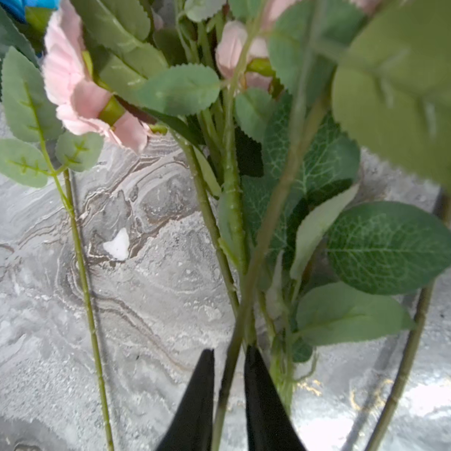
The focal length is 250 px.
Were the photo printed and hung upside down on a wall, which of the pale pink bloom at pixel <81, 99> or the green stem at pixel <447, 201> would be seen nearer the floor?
the pale pink bloom
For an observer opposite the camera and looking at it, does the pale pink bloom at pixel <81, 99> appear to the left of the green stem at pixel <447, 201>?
no
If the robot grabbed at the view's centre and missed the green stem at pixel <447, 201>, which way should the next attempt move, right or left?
right
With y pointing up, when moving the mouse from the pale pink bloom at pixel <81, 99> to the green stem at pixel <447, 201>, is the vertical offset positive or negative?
negative
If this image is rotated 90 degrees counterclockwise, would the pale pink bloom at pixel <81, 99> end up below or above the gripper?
below
